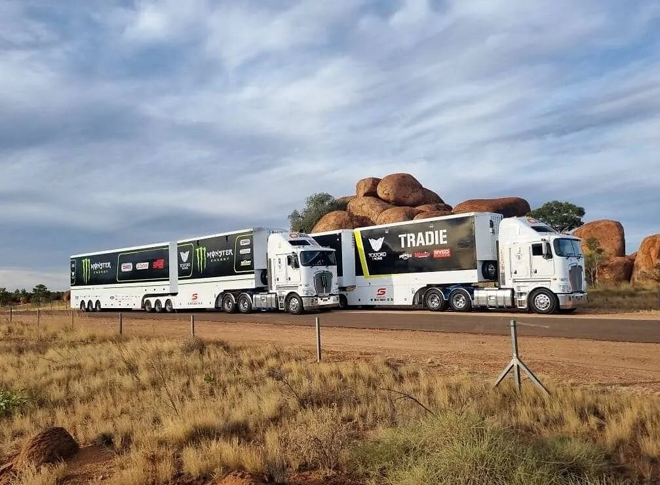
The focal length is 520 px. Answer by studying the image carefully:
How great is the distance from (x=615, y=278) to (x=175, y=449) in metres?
49.3

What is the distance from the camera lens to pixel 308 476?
5109 millimetres

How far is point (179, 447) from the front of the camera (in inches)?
247

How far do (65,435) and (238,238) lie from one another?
75.2ft

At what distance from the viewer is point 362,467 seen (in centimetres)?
507

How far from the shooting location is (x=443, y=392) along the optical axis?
811 cm

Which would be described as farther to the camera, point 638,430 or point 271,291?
point 271,291

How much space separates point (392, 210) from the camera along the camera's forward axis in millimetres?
57969

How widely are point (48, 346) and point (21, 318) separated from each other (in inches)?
868

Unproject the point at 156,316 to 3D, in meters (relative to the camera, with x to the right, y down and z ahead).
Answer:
(-10.10, 4.33, 30.27)

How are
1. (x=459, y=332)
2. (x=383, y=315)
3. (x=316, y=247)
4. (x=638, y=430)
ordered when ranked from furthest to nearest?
(x=316, y=247) > (x=383, y=315) > (x=459, y=332) > (x=638, y=430)

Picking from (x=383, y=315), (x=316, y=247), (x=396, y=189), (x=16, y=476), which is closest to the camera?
(x=16, y=476)

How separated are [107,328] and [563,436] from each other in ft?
68.1

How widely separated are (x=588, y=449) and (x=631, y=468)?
59cm

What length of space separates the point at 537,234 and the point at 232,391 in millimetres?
17049

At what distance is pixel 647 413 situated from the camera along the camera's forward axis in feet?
22.2

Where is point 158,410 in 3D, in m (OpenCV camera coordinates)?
(-2.67, 2.62, 8.12)

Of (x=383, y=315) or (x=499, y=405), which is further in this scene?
(x=383, y=315)

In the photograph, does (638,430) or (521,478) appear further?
(638,430)

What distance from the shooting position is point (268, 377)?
1045 centimetres

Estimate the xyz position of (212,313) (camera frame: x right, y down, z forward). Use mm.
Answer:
(-6977, 4229, 30938)

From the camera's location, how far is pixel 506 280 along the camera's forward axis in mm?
22844

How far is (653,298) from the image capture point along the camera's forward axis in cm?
3031
